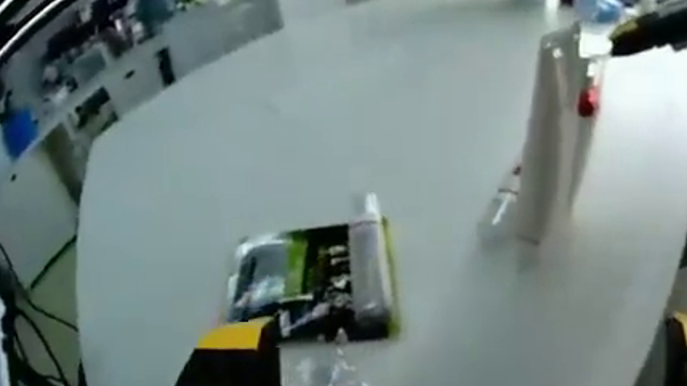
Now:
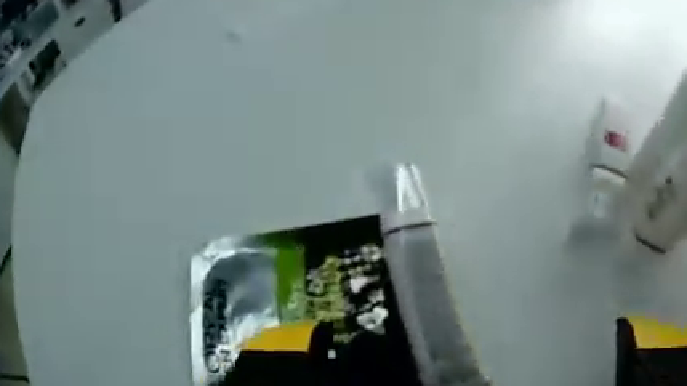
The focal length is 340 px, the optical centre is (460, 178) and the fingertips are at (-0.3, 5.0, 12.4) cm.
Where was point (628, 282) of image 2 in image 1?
[513, 264]
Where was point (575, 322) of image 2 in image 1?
[470, 288]
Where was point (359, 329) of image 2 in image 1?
[331, 285]
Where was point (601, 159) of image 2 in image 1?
[507, 185]
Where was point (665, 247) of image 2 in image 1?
[538, 240]
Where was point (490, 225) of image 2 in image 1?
[424, 228]
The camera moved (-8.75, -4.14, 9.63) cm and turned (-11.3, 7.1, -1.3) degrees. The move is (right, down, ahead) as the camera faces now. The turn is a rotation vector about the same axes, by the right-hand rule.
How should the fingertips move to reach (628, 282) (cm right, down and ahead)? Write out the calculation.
Match in image 1: (513, 264)
Lens distortion: too large to triangulate
Depth by eye ≈ 18.3 cm
Right of the camera ≈ 10.3 cm
Down from the camera ≈ 6.4 cm
Offset = (right, down, depth) - fingertips = (10.3, 6.4, 18.3) - (-0.3, 5.0, 12.4) = (10.6, 1.4, 5.9) cm
If I closed now, would that point be between the fingertips? no
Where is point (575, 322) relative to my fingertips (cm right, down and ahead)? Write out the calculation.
Match in image 1: (470, 288)
Lens distortion: too large to triangulate
Depth by eye ≈ 16.7 cm
Right of the camera ≈ 6.3 cm
Down from the camera ≈ 7.9 cm
Offset = (right, down, depth) - fingertips = (6.3, 7.9, 16.7) - (-0.3, 5.0, 12.4) = (6.6, 2.9, 4.3) cm
If I closed now, would that point be between the fingertips? no
